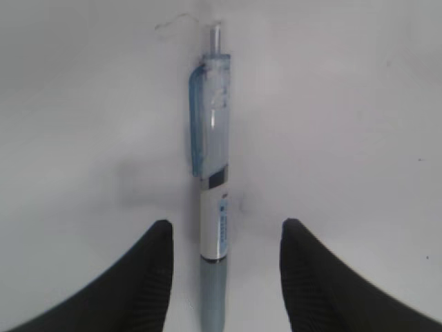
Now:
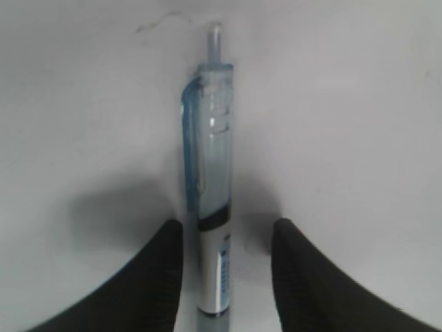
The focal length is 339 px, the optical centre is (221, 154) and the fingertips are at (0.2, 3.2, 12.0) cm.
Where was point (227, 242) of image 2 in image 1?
[225, 199]
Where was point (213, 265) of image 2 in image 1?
[213, 219]
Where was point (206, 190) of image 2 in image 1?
[207, 157]
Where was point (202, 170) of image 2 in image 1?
[204, 140]
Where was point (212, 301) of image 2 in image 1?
[213, 249]
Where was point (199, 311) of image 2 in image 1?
[202, 258]
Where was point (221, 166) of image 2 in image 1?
[220, 135]
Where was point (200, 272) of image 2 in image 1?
[202, 226]
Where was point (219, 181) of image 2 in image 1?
[218, 148]
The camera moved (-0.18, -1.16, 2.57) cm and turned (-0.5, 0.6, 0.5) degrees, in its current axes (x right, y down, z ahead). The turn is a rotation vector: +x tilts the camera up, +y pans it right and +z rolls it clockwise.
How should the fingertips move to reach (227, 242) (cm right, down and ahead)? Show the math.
Same point in image 1: (225, 199)
Lens distortion: small
With the camera's turn undone = (225, 199) rotated by (0.5, -0.6, -0.5) degrees = (222, 196)
Parallax in y = 196 − 242 = -46 px
Pixels from centre = 196 − 154 = 42 px
Depth = (focal length × move down − pixels from centre × move ahead) / parallax = (339 × (-1.16) − 42 × 2.57) / (-46) = (-393.24 − 107.94) / (-46) = -501.18 / (-46) = 10.9 cm
Right of the camera = (x − centre x) × depth / focal length = (227 − 221) × 10.9 / 339 = 0.2 cm
Down from the camera = (y − centre y) × depth / focal length = (242 − 154) × 10.9 / 339 = 2.8 cm
From the fingertips = (right, down, depth) − fingertips = (0.2, 2.8, 10.9) − (0.2, 3.2, 12.0) = (0.0, -0.4, -1.1) cm
Between the fingers? yes
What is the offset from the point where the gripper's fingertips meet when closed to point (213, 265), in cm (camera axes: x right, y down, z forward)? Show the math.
Same point in image 1: (213, 219)
Lens distortion: small
With the camera's turn undone = (213, 219) rotated by (0.5, -0.6, -0.5) degrees = (210, 216)
Parallax in y = 216 − 265 = -49 px
Pixels from centre = 216 − 154 = 62 px
Depth = (focal length × move down − pixels from centre × move ahead) / parallax = (339 × (-1.16) − 62 × 2.57) / (-49) = (-393.24 − 159.34) / (-49) = -552.58 / (-49) = 11.3 cm
Right of the camera = (x − centre x) × depth / focal length = (213 − 221) × 11.3 / 339 = -0.3 cm
Down from the camera = (y − centre y) × depth / focal length = (265 − 154) × 11.3 / 339 = 3.7 cm
From the fingertips = (right, down, depth) − fingertips = (-0.3, 3.7, 11.3) − (0.2, 3.2, 12.0) = (-0.5, 0.5, -0.7) cm
Between the fingers? yes
